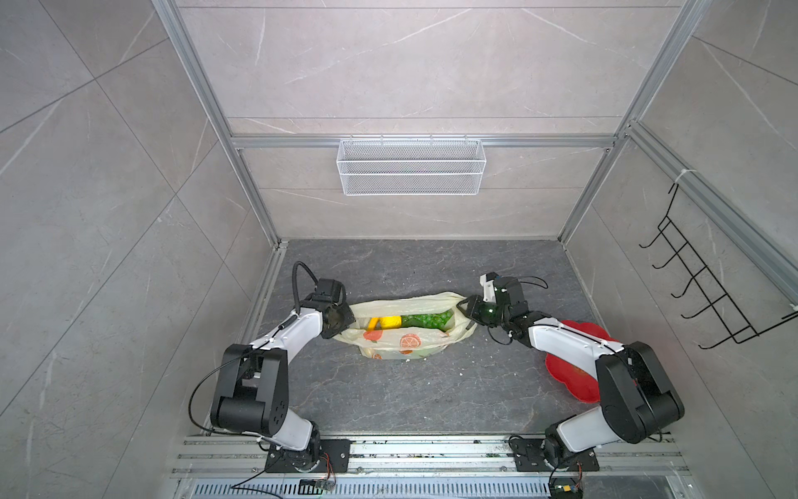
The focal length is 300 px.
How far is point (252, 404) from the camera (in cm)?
44.9
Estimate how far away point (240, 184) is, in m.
1.027
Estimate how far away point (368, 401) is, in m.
0.840
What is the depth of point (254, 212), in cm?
112.0
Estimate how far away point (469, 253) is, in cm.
119.7
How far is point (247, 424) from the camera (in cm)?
44.2
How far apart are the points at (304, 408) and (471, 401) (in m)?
0.456
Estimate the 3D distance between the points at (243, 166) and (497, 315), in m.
0.910
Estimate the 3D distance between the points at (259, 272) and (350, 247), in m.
0.364
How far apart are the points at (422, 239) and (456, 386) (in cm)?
58.8
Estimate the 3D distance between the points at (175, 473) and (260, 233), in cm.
77.8
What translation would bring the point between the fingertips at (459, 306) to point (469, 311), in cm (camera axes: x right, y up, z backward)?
0.7, 0.1, 10.5
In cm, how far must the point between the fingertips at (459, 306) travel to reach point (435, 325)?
10.6
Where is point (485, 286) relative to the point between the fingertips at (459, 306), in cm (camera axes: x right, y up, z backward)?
6.0, 6.4, 6.1
